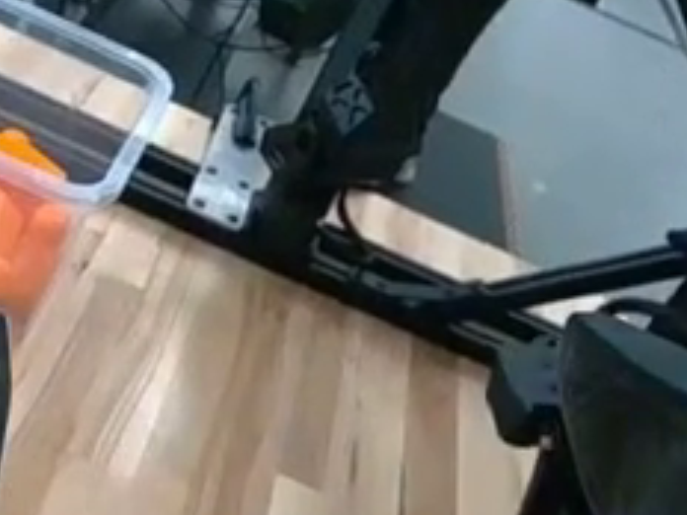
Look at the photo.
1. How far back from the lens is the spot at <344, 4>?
284.2 cm
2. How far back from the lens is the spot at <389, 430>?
73.3 cm
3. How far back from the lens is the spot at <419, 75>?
69.1 cm
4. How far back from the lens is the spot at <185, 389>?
66.9 cm
